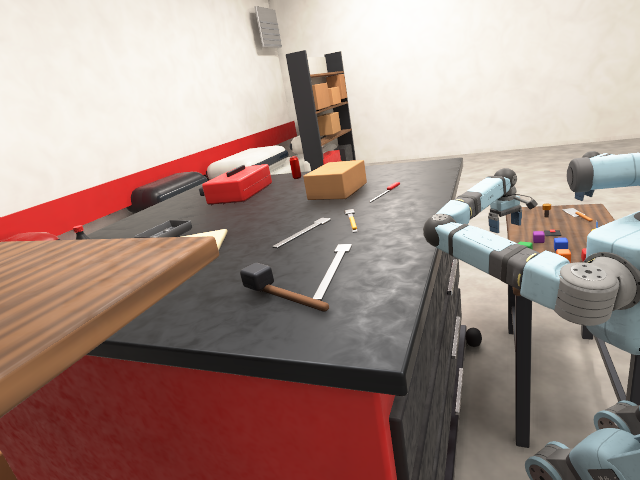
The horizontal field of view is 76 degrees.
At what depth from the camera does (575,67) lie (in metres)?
7.059

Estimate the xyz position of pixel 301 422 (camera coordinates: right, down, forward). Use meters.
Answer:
(-0.044, 0.438, 0.987)

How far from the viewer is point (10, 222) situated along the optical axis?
12.225 ft

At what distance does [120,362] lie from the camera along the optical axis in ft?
3.808

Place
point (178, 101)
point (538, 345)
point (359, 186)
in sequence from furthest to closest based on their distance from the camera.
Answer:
point (178, 101), point (538, 345), point (359, 186)

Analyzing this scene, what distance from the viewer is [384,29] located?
25.859 ft

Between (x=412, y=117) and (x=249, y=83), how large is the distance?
3.284 metres

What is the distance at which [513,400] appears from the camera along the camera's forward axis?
2.215m

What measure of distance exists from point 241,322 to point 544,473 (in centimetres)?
107.2

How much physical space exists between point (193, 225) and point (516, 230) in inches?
65.30

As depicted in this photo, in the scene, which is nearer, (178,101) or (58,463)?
(58,463)

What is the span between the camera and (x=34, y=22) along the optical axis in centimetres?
410.2

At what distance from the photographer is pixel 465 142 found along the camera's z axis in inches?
320.61

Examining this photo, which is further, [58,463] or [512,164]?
[512,164]

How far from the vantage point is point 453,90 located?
786.4 cm

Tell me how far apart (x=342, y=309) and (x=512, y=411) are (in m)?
1.620

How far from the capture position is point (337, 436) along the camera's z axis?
962 mm

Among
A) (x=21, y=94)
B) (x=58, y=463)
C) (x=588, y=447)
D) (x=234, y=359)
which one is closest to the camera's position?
(x=234, y=359)

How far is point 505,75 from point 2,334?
8559 millimetres

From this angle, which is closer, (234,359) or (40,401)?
(234,359)

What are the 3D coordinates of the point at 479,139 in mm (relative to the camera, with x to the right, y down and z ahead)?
(3117, -1964, 8032)

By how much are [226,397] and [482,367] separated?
1923mm

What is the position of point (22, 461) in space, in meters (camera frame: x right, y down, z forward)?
(-1.218, 0.907, 1.683)
